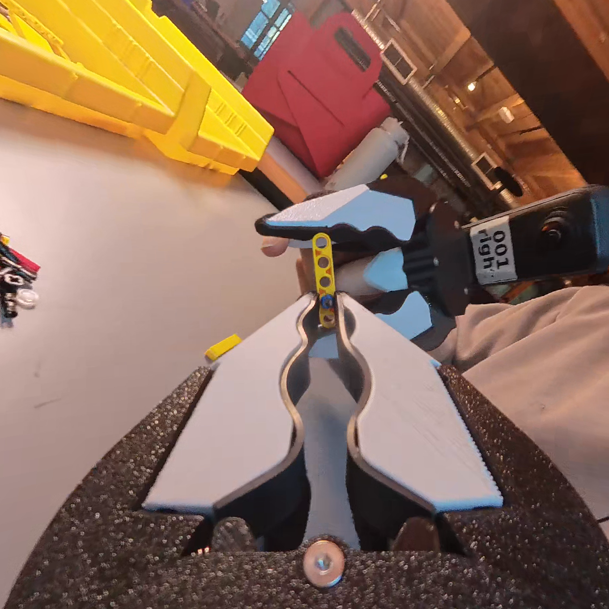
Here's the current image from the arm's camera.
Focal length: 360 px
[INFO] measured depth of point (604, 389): 22.9 cm
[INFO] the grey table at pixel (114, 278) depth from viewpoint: 24.7 cm
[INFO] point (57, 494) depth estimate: 13.4 cm
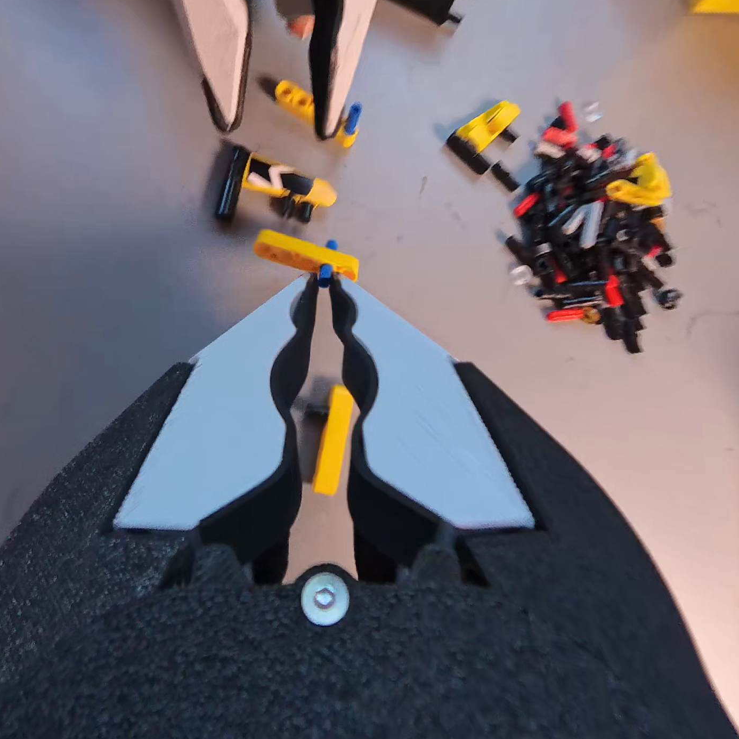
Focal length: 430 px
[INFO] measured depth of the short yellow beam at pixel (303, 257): 15.1 cm
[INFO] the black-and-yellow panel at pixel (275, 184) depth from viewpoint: 16.6 cm
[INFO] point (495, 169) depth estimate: 20.0 cm
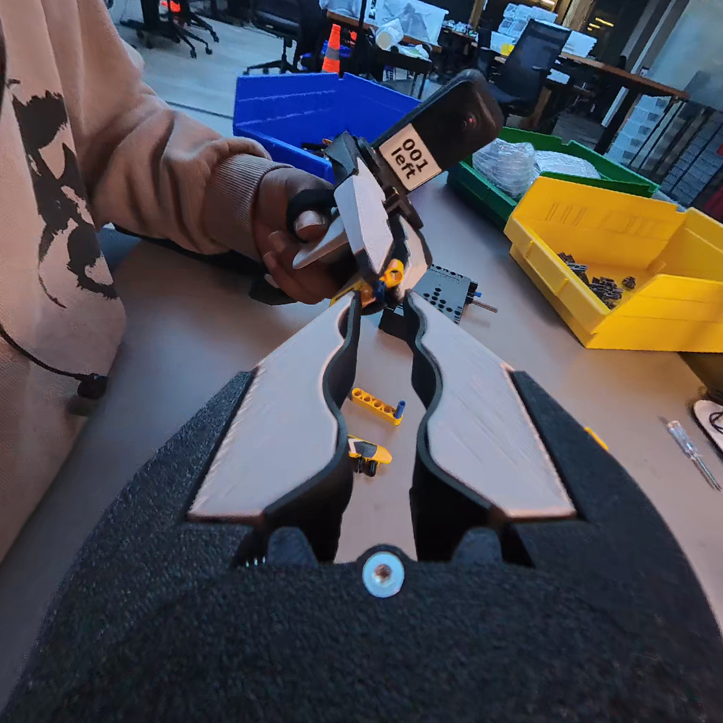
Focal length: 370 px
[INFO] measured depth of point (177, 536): 6.4 cm
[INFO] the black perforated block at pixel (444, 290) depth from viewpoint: 35.0 cm
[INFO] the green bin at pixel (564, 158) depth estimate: 59.6 cm
